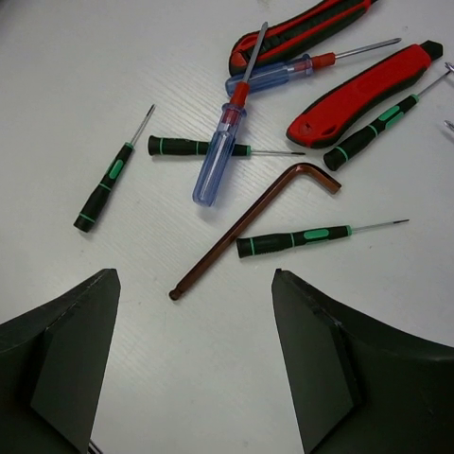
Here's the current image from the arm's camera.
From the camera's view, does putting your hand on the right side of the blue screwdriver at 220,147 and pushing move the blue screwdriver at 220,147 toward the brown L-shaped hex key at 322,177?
no

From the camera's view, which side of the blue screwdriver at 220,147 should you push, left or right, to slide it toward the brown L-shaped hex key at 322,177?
left

